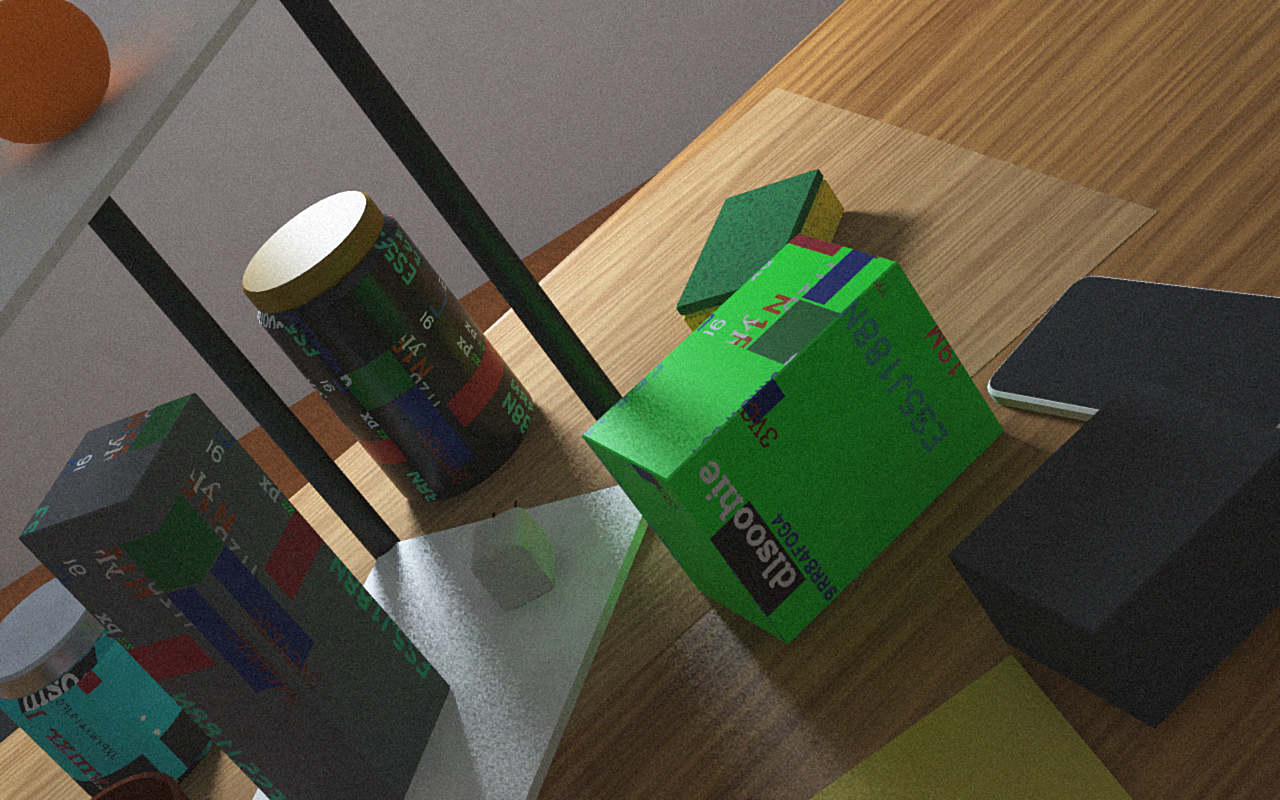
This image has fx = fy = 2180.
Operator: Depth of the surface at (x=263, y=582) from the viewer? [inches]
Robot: 36.1in
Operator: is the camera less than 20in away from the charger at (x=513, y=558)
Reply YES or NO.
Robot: NO
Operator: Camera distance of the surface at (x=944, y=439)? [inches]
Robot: 35.8in
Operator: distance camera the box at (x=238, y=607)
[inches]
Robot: 35.5in
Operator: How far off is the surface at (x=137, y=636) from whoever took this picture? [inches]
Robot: 36.4in
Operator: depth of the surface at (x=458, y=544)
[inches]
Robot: 43.3in
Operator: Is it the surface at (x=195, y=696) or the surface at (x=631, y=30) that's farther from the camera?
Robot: the surface at (x=631, y=30)
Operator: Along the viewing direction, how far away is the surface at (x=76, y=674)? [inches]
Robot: 41.1in
